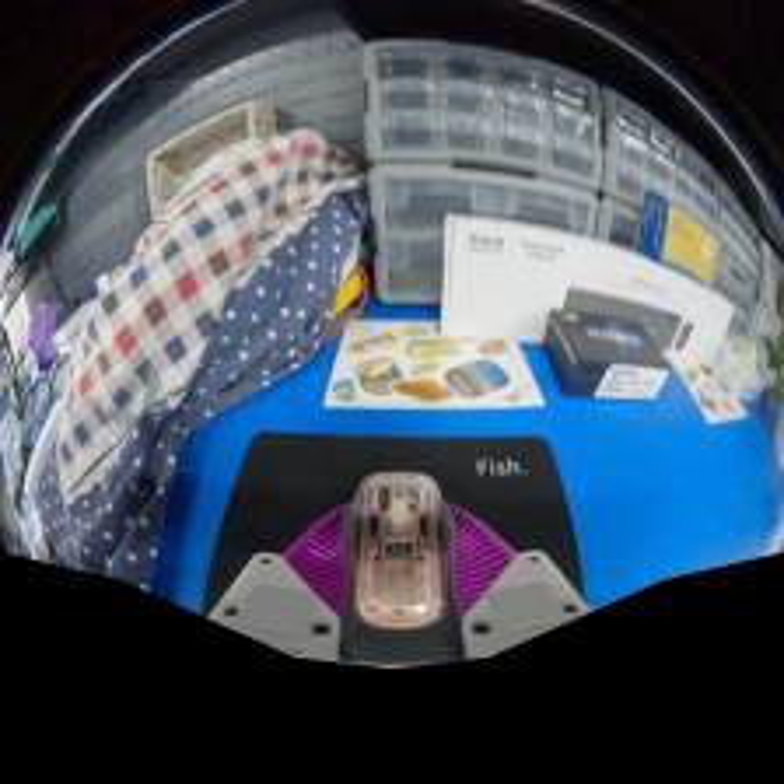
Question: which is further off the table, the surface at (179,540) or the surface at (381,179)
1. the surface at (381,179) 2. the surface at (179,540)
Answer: 1

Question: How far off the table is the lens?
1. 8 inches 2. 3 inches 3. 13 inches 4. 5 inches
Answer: 1

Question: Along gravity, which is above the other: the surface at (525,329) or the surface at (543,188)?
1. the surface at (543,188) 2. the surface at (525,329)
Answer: 1

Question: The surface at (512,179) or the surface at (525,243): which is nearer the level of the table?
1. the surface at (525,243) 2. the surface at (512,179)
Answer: 1

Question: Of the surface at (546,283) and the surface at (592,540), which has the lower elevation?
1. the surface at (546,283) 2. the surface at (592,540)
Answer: 2

